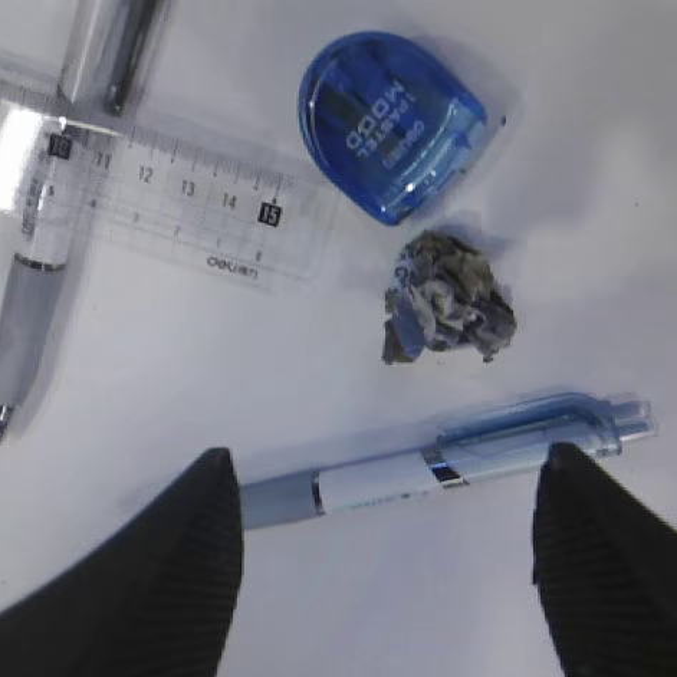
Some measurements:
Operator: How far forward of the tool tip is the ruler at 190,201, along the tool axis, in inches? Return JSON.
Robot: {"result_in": 2.8}
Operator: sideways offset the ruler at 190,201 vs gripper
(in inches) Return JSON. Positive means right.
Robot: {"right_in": -1.8}
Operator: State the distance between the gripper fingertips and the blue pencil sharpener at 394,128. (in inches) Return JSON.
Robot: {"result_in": 3.1}
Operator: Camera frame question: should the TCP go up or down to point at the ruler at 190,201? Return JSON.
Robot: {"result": "up"}
